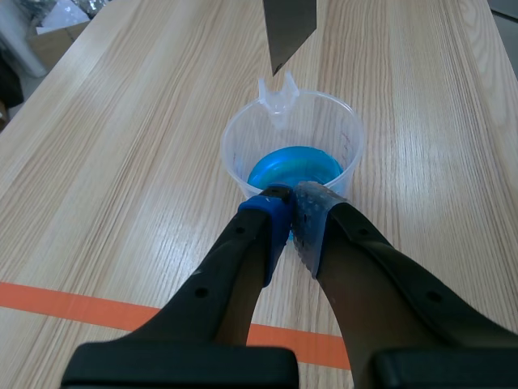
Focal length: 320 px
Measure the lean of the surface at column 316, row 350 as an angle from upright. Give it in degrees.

About 89°

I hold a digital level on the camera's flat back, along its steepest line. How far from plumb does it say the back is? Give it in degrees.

About 54°

